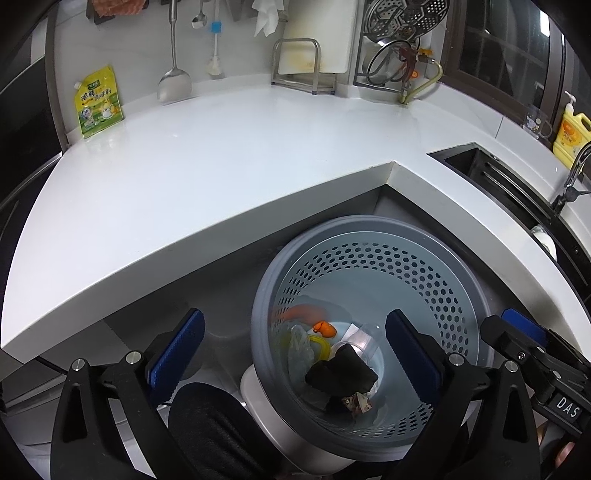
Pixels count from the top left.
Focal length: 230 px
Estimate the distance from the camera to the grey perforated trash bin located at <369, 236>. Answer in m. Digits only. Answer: 0.282
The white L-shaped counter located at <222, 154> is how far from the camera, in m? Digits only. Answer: 0.226
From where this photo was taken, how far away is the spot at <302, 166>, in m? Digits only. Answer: 0.214
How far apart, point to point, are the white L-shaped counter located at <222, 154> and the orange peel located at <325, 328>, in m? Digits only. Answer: 0.342
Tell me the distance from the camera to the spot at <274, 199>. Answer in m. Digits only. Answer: 0.175
